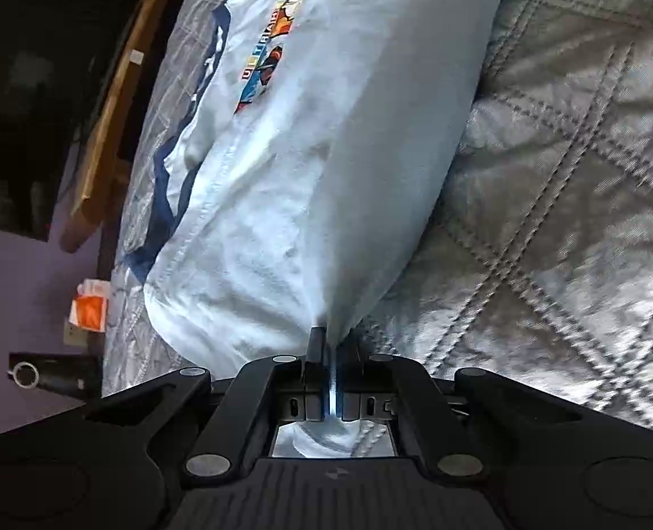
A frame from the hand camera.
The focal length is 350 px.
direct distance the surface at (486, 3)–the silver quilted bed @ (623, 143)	0.08 m
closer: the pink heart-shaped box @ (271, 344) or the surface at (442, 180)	not in the image
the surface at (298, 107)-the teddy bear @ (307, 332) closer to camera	no teddy bear in view
